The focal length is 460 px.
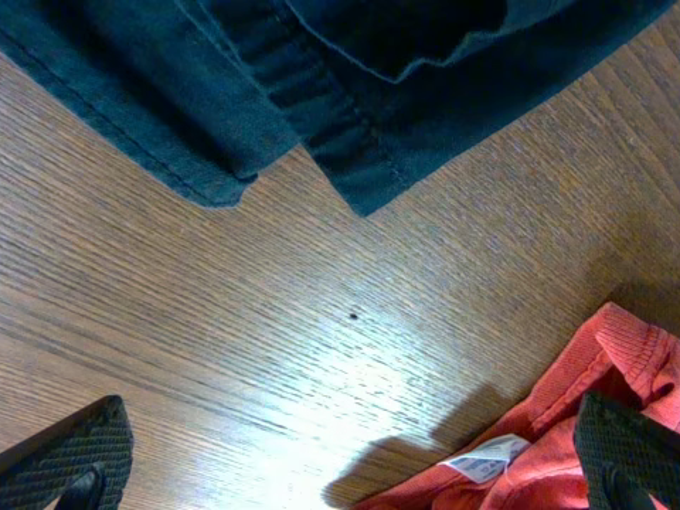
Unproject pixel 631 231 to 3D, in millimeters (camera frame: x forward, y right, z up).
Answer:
(158, 103, 8)

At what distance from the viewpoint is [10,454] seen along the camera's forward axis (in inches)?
2.77

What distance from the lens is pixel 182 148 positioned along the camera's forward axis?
9.3cm

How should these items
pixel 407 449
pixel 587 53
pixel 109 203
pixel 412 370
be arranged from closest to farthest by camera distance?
pixel 587 53
pixel 109 203
pixel 412 370
pixel 407 449

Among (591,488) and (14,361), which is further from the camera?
(14,361)

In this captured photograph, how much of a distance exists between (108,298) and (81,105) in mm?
80

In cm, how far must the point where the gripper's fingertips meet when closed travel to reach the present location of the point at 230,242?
7.1

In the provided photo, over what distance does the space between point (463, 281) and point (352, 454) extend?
96mm

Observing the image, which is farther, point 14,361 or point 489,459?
point 489,459

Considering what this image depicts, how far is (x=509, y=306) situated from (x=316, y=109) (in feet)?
0.384

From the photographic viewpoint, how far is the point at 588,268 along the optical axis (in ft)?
0.537

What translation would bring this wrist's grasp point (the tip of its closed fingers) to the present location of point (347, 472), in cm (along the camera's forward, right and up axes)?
(11.2, 0.1, -6.4)

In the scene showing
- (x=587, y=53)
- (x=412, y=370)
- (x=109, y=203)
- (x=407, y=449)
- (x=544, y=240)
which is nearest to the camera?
(x=587, y=53)

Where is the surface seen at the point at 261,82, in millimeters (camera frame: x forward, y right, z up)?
(84, -14, 31)

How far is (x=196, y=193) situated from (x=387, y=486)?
17.8cm

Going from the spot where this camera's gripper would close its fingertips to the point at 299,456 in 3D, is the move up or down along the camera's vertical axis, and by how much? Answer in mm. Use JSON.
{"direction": "down", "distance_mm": 53}

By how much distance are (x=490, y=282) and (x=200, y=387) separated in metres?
0.113

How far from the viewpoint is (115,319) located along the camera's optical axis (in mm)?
152

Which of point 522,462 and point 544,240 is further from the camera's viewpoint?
point 522,462

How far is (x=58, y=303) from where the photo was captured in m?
0.147

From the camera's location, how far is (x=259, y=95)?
0.093 metres

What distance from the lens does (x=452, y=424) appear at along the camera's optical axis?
0.199 metres

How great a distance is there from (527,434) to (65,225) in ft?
0.645

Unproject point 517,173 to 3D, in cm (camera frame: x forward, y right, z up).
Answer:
(14.2, 5.6, 2.5)

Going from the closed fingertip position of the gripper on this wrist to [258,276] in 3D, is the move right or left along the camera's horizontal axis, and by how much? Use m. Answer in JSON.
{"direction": "left", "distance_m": 0.029}

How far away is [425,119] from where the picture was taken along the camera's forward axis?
0.084m

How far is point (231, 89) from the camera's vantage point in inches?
3.61
